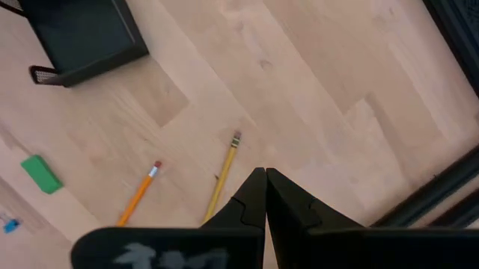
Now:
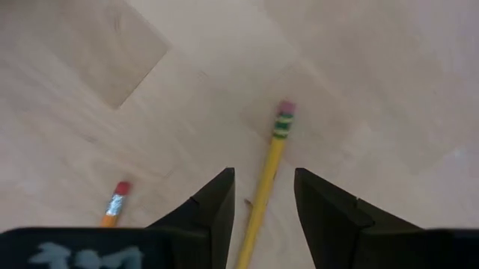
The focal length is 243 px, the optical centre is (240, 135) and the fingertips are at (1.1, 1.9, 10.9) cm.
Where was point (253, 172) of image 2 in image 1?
[219, 161]
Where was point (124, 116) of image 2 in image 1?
[164, 131]
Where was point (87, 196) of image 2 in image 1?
[138, 167]
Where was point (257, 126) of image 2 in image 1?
[223, 141]
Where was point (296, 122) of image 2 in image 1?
[241, 140]
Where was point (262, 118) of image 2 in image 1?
[226, 137]
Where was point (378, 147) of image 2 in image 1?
[277, 156]
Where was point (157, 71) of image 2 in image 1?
[183, 113]
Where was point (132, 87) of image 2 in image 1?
[169, 119]
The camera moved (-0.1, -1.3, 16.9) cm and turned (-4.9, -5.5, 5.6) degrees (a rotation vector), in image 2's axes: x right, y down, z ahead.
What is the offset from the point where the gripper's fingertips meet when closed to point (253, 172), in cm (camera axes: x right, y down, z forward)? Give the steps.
In image 1: (219, 161)
Lens distortion: small
Without the rotation = (219, 161) rotated by (4.9, 5.5, -5.6) degrees = (244, 141)
Disparity in y = 141 - 172 = -31 px
Pixels from centre = 141 - 135 = 6 px
Depth = (focal length * move down - pixels from centre * move ahead) / disparity = (243 * (-1.3) - 6 * 16.9) / (-31) = (-315.9 - 101.4) / (-31) = -417.3 / (-31) = 13.5 cm
Right of the camera = (x - centre x) * depth / focal length = (253 - 240) * 13.5 / 243 = 0.7 cm
Down from the camera = (y - centre y) * depth / focal length = (172 - 135) * 13.5 / 243 = 2.1 cm
From the fingertips = (right, down, depth) - fingertips = (0.7, 2.1, 13.5) - (1.1, 1.9, 10.9) = (-0.4, 0.2, 2.6) cm
Between the fingers? no
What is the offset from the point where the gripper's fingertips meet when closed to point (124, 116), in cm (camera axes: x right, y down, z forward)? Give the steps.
In image 1: (164, 131)
Lens distortion: small
Without the rotation = (164, 131) rotated by (4.9, 5.5, -5.6) degrees = (188, 117)
Disparity in x = 188 - 124 = 64 px
Pixels from centre = 188 - 240 = -52 px
Depth = (focal length * move right - pixels from centre * move ahead) / disparity = (243 * (-0.1) - (-52) * 16.9) / 64 = (-24.3 - (-878.8)) / 64 = 854.5 / 64 = 13.4 cm
Right of the camera = (x - centre x) * depth / focal length = (124 - 240) * 13.4 / 243 = -6.4 cm
Down from the camera = (y - centre y) * depth / focal length = (116 - 135) * 13.4 / 243 = -1.0 cm
From the fingertips = (right, down, depth) - fingertips = (-6.4, -1.0, 13.4) - (1.1, 1.9, 10.9) = (-7.5, -2.9, 2.5) cm
Between the fingers? no
